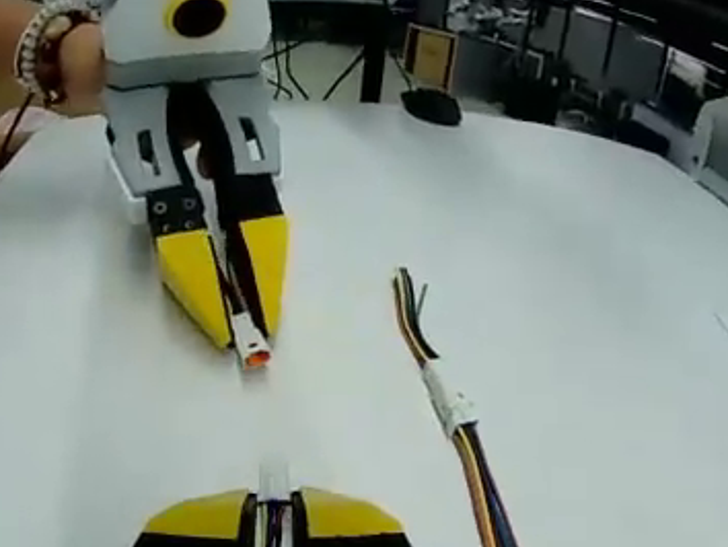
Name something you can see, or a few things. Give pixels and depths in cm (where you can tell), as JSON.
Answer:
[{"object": "connector", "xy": [272, 480], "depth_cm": 13.0}, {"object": "spare cable", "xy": [455, 420]}]

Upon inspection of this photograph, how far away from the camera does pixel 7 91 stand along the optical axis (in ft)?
4.055

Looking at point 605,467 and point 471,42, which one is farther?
point 471,42

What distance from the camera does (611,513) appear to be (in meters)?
0.140

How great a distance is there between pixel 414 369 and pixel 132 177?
14.6 cm

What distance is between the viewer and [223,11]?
0.156 m

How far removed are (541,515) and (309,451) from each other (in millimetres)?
93

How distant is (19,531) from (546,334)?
0.830 ft

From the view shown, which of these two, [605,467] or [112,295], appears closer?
[605,467]

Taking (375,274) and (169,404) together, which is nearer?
(169,404)

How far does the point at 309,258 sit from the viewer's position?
240mm

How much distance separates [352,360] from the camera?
0.603 feet

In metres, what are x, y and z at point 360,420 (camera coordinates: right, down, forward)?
(0.000, 0.055, 0.160)

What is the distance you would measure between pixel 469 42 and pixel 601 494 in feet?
15.706

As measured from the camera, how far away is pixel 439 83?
4311 millimetres

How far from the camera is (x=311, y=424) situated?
0.505 ft

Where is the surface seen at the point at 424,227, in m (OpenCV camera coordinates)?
(0.042, -0.031, 0.293)

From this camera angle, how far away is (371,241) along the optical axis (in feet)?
0.872
